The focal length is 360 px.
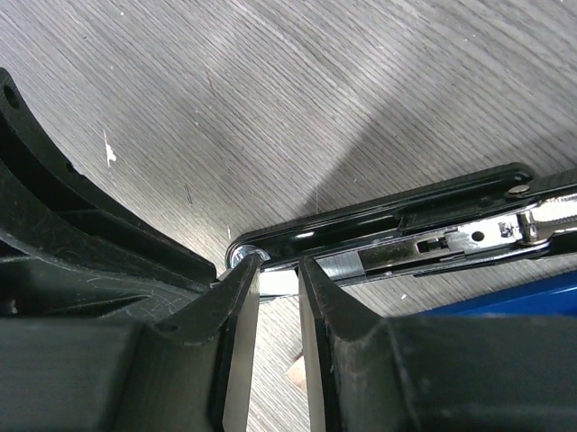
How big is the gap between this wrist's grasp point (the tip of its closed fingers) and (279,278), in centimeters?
3.3

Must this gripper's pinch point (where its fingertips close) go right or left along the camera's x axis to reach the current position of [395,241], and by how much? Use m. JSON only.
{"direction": "right", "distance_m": 0.045}

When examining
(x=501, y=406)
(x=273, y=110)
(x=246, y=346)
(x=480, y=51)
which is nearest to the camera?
(x=501, y=406)

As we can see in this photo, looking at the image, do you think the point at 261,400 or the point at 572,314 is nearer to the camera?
the point at 572,314

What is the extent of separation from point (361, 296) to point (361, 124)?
8.5 cm

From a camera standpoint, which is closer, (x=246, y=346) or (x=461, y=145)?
(x=246, y=346)

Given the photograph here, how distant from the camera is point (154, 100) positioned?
0.199m

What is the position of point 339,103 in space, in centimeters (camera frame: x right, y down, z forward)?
(2.4, -5.1, 15.5)

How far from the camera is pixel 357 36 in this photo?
14.3cm

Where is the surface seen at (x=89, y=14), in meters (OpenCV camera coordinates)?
(-0.111, -0.118, 0.200)

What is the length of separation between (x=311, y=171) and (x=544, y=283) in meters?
0.107

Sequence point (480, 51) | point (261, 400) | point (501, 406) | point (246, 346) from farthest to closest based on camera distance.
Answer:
point (261, 400) > point (480, 51) > point (246, 346) > point (501, 406)

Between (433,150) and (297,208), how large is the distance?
69 millimetres

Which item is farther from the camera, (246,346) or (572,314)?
(572,314)

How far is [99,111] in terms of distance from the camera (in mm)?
221

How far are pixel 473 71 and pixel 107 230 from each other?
154mm

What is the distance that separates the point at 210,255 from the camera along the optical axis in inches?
8.60

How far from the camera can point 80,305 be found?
0.133 m

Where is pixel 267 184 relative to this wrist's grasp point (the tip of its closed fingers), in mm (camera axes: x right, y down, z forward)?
(-6, -36, 35)

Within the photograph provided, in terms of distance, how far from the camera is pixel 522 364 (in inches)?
1.23

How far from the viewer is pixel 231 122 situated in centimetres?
18.2

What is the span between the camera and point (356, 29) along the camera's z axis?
143 millimetres

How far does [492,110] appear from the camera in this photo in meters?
0.131

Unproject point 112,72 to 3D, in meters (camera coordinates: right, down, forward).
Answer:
(-0.101, -0.087, 0.206)

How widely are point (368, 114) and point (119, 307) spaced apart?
0.129 m

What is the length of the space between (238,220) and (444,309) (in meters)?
0.114

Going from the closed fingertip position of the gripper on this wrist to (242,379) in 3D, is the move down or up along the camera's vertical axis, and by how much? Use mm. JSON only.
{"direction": "down", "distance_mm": 26}
